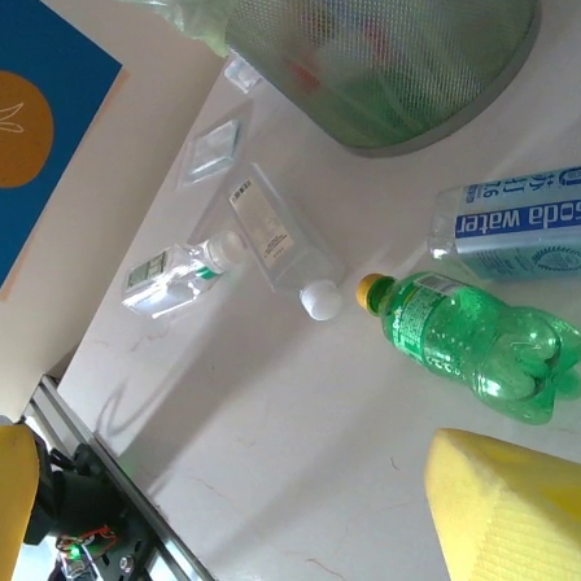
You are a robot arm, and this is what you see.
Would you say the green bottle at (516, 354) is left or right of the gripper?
right

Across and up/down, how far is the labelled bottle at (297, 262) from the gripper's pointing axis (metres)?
right by 0.057 m / down by 0.115 m

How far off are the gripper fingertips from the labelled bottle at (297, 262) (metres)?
approximately 0.341 m

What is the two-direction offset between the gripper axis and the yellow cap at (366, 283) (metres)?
right by 0.105 m / down by 0.113 m

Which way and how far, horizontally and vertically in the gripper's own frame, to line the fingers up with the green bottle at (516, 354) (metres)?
right by 0.153 m / down by 0.089 m

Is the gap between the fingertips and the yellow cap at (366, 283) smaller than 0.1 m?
no

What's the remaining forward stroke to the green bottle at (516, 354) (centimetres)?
approximately 15.3 cm

